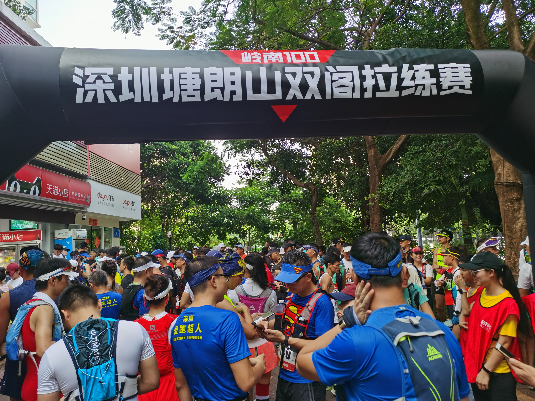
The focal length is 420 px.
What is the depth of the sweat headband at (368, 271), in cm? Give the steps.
Opposite edges: (352, 268), (401, 263)
Actual size across the line of sight ~ 17.2 cm
Size in the image = sqrt((401 - 352)**2 + (268 - 263)**2) = 49 px
Depth = focal length * actual size / size in the image = 420 * 17.2 / 49 = 147.4 cm
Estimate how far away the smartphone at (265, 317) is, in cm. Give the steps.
Opposite edges: (253, 321), (272, 312)
Actual size across the line of sight ~ 14.1 cm
Size in the image = sqrt((272 - 253)**2 + (321 - 312)**2) = 21 px
Depth = focal length * actual size / size in the image = 420 * 14.1 / 21 = 282.0 cm
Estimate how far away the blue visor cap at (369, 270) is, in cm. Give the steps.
Opposite edges: (352, 268), (401, 263)
Actual size across the line of sight ~ 17.2 cm
Size in the image = sqrt((401 - 352)**2 + (268 - 263)**2) = 49 px
Depth = focal length * actual size / size in the image = 420 * 17.2 / 49 = 147.4 cm
